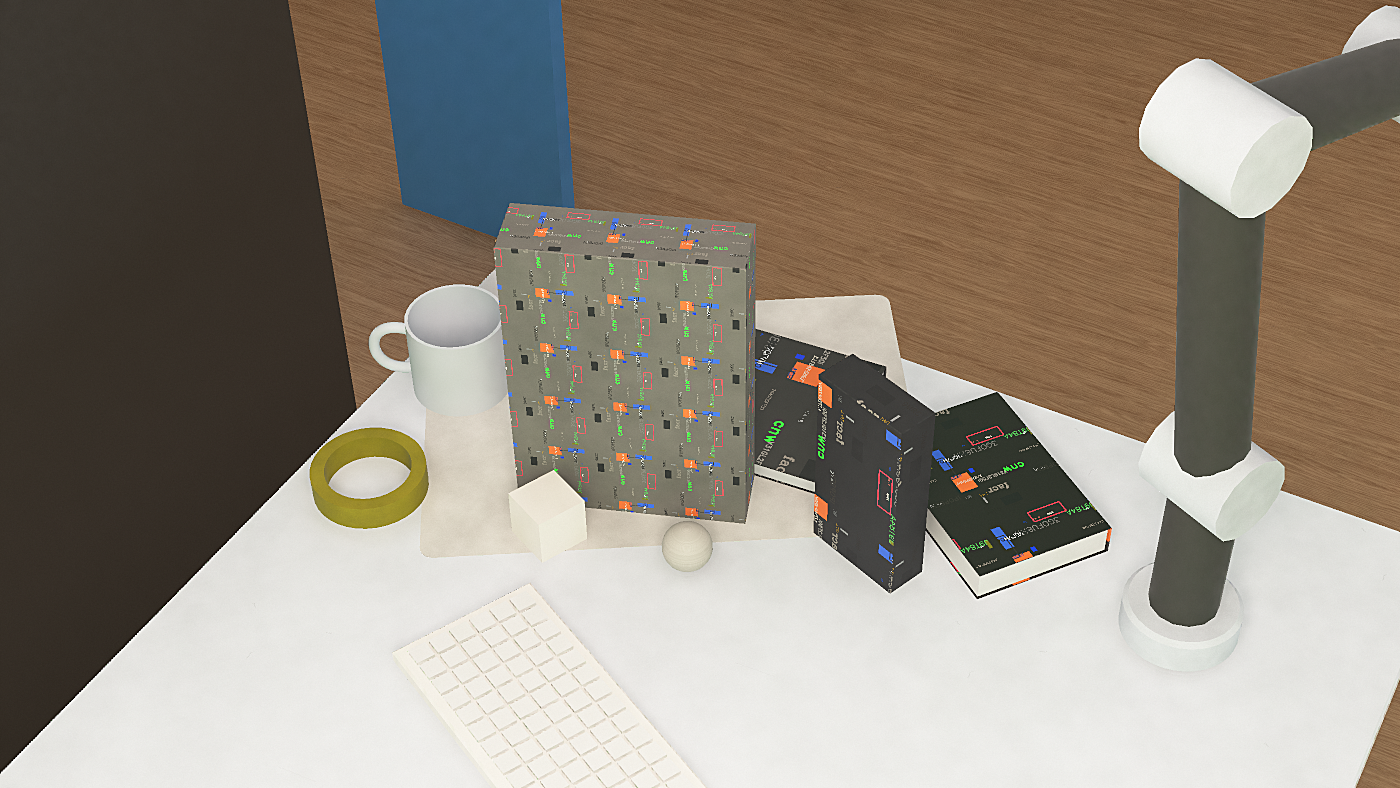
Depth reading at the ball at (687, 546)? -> 1.75 meters.
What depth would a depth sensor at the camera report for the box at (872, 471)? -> 1.69 meters.
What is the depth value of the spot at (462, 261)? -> 3.35 meters.
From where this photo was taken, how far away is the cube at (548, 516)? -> 1.77 meters.
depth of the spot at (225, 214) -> 2.14 meters.
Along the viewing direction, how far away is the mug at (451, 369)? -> 1.89 meters.
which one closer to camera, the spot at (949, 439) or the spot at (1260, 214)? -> The spot at (1260, 214).
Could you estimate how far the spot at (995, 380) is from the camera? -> 3.13 meters.
